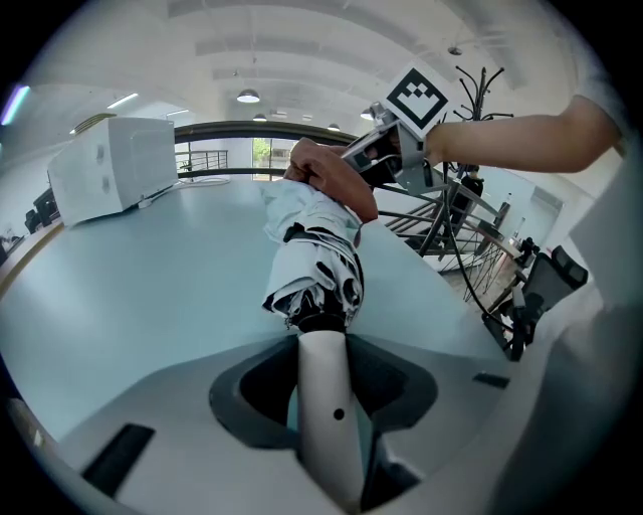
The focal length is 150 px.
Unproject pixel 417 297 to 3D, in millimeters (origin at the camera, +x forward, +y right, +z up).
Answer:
(166, 118, -47)

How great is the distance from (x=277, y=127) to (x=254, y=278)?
0.765 m

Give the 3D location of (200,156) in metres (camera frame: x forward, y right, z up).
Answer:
(3.655, -4.024, 3.434)

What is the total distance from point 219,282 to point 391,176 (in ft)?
0.860

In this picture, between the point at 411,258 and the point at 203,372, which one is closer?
the point at 203,372

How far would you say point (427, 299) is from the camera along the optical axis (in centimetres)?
16.5

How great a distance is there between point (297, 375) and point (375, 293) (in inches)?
4.59

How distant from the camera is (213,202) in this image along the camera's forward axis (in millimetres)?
325

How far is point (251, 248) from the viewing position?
0.647 ft

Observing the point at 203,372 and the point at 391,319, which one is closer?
the point at 203,372

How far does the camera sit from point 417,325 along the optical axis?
13.3 centimetres

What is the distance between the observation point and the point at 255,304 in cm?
13.0

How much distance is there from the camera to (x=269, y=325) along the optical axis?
11.6 cm

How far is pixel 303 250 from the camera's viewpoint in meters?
0.102

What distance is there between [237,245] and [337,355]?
7.39 inches

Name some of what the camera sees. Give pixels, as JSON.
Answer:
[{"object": "white box", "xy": [112, 166]}, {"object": "cloth", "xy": [332, 180]}]

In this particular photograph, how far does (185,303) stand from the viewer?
0.369 ft

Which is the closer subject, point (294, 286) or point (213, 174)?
point (294, 286)
